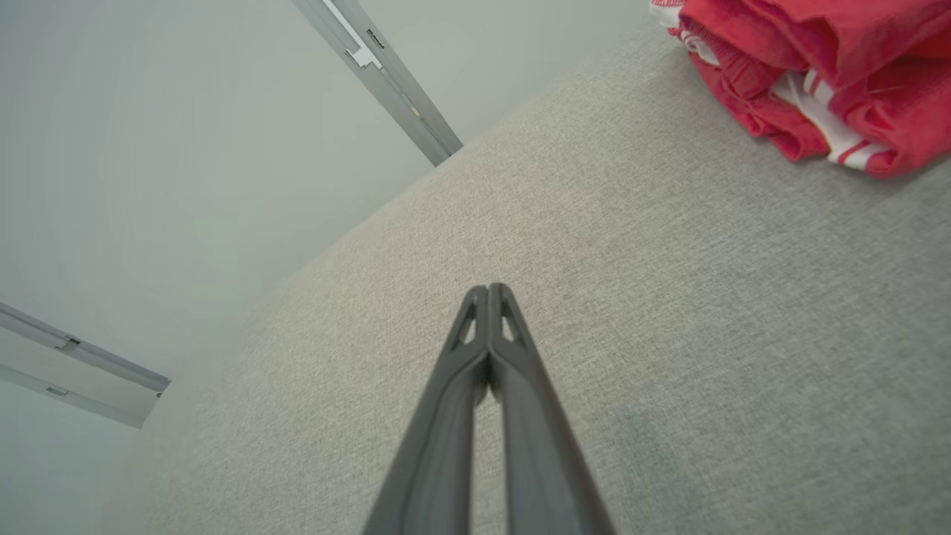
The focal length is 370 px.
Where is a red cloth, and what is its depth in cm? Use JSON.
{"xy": [873, 43], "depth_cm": 12.1}
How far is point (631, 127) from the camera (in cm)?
24.6
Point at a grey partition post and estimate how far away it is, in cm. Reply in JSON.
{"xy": [342, 23], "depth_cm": 58.6}
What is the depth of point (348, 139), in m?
0.698
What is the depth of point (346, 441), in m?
0.225
